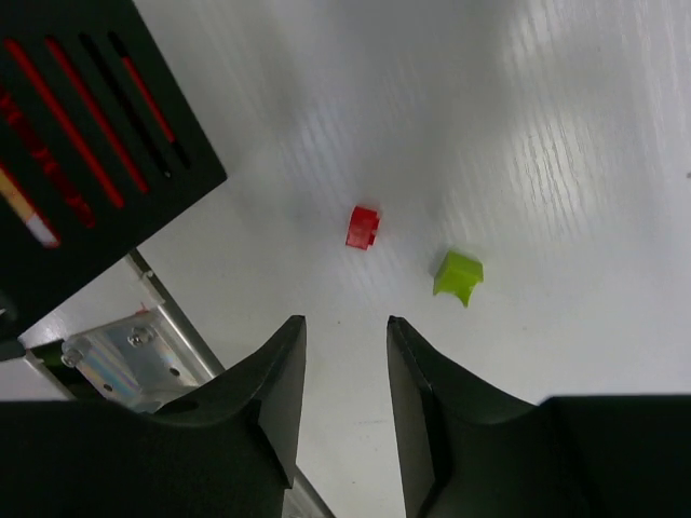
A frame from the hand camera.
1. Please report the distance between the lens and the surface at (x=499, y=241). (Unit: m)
0.172
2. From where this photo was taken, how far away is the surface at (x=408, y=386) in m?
0.099
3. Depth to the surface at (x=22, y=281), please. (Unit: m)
0.097
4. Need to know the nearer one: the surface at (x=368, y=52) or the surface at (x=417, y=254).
surface at (x=368, y=52)
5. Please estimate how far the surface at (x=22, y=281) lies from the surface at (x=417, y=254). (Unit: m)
0.136
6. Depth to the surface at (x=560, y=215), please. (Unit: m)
0.161
